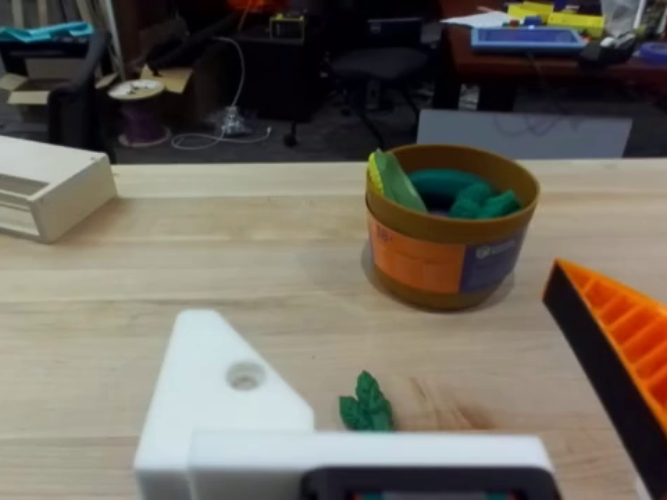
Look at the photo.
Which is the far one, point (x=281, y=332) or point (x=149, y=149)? Point (x=149, y=149)
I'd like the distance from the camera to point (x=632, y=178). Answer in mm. 640 mm
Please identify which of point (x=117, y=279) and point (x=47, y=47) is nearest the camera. Point (x=117, y=279)
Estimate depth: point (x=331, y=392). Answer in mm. 363 mm
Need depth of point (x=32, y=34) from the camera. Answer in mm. 2845 mm
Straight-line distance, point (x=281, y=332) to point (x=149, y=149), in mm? 2693 mm
